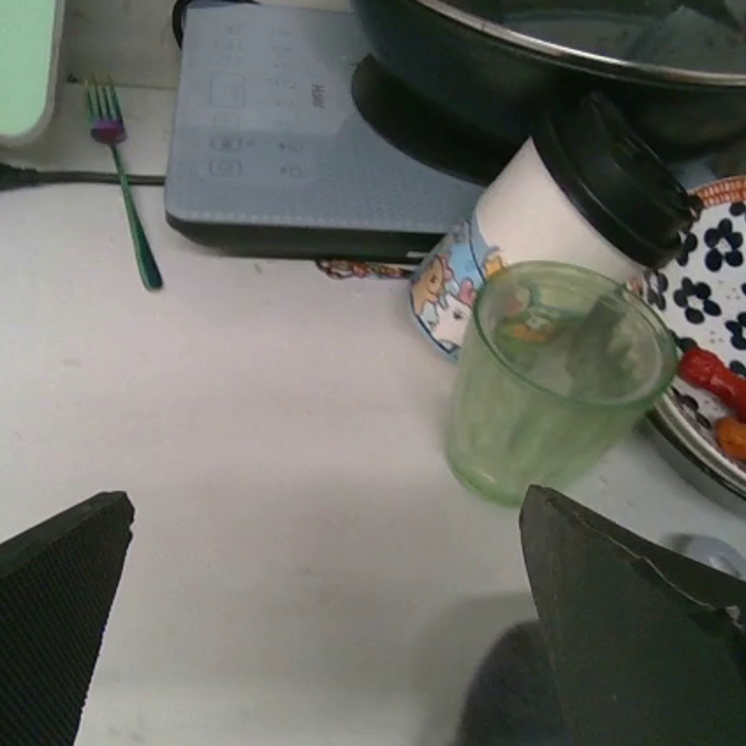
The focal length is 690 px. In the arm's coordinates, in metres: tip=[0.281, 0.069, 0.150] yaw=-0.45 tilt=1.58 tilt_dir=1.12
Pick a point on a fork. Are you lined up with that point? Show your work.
Fork: at (106, 122)
Where the gripper would land if lowered vertically: (278, 722)
Offset right in the picture ≈ -0.138 m
Offset up in the picture ≈ 0.384 m
Picture right, in the arm's axes = (cos(yaw), sin(yaw)) = (cos(-0.45), sin(-0.45)) = (0.900, -0.435)
Picture up, in the arm's axes = (-sin(yaw), cos(yaw)) = (0.435, 0.900)
Move = offset right · picture right + offset up · picture up = -0.138 · (0.900, -0.435) + 0.384 · (0.435, 0.900) = (0.043, 0.406) m
New position = tip + move = (0.281, 0.069) + (0.043, 0.406) = (0.324, 0.475) m
Length of the move = √(0.043² + 0.406²) = 0.408 m
Lined up (within 0.02 m)? 0.408 ≥ 0.02, so no
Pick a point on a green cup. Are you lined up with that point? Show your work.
Green cup: at (569, 359)
Where the gripper would land if lowered vertically: (278, 722)
Offset right in the picture ≈ 0.128 m
Offset up in the picture ≈ 0.152 m
Picture right, in the arm's axes = (cos(yaw), sin(yaw)) = (cos(-0.45), sin(-0.45)) = (0.900, -0.435)
Picture up, in the arm's axes = (-sin(yaw), cos(yaw)) = (0.435, 0.900)
Move = offset right · picture right + offset up · picture up = 0.128 · (0.900, -0.435) + 0.152 · (0.435, 0.900) = (0.181, 0.081) m
New position = tip + move = (0.281, 0.069) + (0.181, 0.081) = (0.462, 0.150) m
Length of the move = √(0.181² + 0.081²) = 0.198 m
Lined up (within 0.02 m)? 0.198 ≥ 0.02, so no
